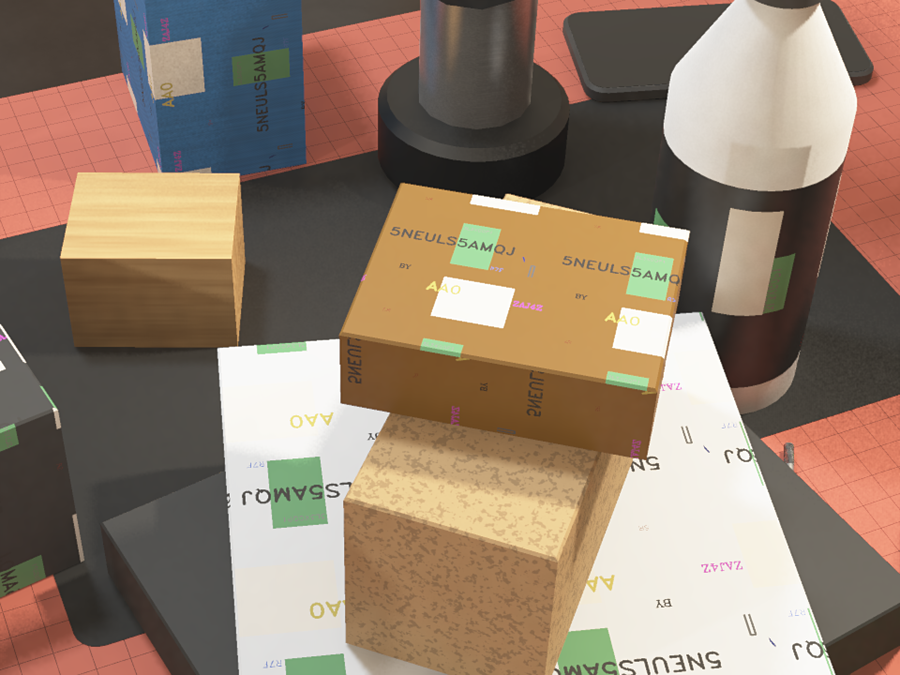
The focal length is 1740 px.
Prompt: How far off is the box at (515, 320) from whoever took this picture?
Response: 48.4 cm.

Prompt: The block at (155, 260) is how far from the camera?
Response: 65.8 cm.

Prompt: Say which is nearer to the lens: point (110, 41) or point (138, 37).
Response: Point (138, 37).

